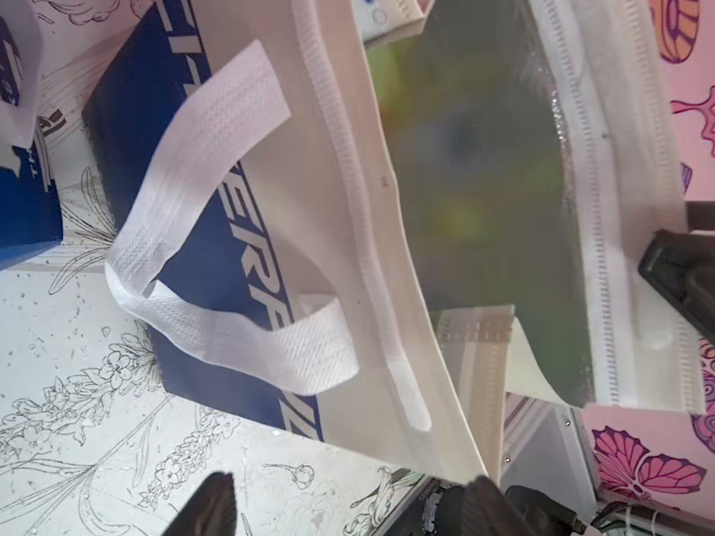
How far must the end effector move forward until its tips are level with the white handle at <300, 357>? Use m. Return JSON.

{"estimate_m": 0.062}

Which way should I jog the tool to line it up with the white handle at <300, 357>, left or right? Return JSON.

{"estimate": "left"}

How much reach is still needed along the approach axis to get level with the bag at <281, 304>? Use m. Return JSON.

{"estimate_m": 0.094}

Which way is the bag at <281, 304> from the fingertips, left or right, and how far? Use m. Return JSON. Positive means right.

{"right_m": -0.029}

